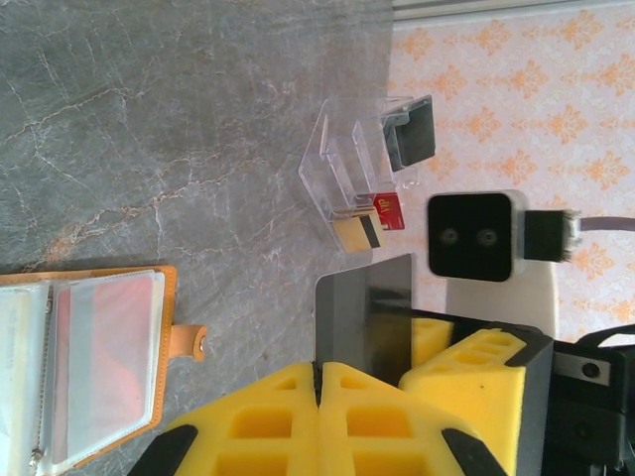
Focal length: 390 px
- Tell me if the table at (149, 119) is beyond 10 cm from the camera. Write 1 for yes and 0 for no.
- 1
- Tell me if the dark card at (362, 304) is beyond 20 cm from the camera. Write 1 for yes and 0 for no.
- 0
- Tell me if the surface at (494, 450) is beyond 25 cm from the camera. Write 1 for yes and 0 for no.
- 0
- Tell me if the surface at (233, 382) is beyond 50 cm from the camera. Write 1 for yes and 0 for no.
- 0
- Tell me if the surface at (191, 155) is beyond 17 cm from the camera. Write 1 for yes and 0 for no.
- 1
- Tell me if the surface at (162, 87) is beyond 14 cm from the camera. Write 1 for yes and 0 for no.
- 1
